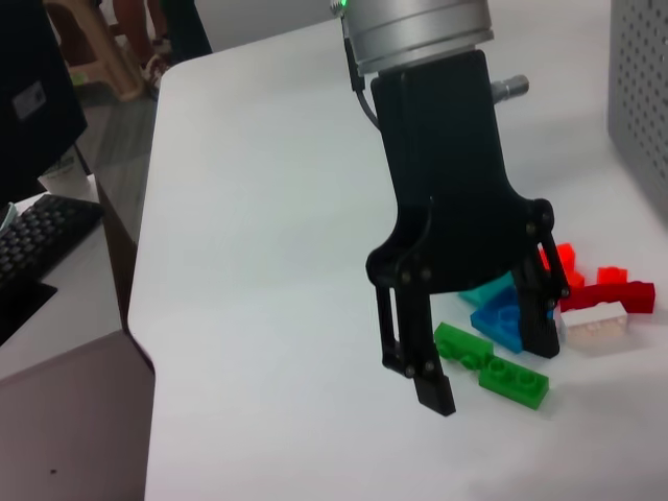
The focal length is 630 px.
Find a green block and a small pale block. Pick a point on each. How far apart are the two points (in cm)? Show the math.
Green block: at (504, 378), depth ≈ 32.4 cm
Small pale block: at (601, 320), depth ≈ 33.5 cm
Difference in the image plane ≈ 6.0 cm
Depth difference = 33.5 - 32.4 = 1.1 cm
Total distance = √(difference in the image plane² + depth difference²) = √(6.0² + 1.1²) = 6.1 cm
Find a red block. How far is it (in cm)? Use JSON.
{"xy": [609, 276], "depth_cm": 35.8}
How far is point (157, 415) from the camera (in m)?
0.371
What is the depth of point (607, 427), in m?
0.306
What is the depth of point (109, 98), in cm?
246.4
